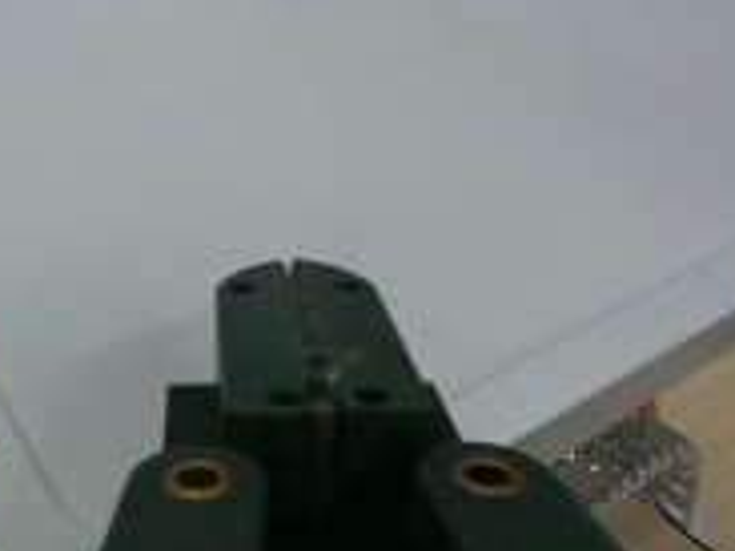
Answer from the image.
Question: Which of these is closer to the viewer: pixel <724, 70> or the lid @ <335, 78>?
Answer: the lid @ <335, 78>

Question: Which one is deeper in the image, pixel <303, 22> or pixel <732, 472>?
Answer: pixel <732, 472>

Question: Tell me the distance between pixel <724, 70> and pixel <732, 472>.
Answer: 19.8 centimetres

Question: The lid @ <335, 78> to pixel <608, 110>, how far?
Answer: 5.5 centimetres

